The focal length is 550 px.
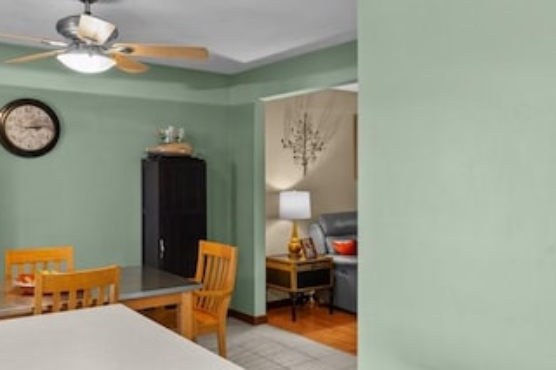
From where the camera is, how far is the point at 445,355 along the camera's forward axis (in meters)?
2.04

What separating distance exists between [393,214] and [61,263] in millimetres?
3048

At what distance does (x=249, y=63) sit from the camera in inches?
205

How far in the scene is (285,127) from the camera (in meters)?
6.35

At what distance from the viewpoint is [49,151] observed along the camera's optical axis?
15.4ft

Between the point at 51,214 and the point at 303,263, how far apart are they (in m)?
2.48

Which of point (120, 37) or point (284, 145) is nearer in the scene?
point (120, 37)

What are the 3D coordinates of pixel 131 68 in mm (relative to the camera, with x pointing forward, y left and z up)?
(3386, 895, 710)

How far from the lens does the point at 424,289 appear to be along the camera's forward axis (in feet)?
7.00

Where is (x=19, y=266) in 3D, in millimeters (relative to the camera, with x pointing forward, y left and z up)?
(4170, 1947, -621)

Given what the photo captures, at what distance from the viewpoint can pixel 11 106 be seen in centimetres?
450

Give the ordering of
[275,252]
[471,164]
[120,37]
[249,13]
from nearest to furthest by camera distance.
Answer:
[471,164] → [249,13] → [120,37] → [275,252]

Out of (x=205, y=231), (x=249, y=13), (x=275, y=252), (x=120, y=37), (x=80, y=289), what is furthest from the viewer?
(x=275, y=252)

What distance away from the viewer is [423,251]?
2.15 m

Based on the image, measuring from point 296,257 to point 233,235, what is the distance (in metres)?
0.70

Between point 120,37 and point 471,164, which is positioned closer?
point 471,164

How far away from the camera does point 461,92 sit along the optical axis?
2.01 metres

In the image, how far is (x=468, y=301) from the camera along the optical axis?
1.97m

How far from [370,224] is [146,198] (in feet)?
10.5

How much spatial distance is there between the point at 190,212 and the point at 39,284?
99.0 inches

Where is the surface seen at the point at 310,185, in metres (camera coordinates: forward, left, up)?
(6.61, -0.40, -0.01)

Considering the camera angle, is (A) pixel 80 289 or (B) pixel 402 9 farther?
(A) pixel 80 289

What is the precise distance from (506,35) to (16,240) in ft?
13.4
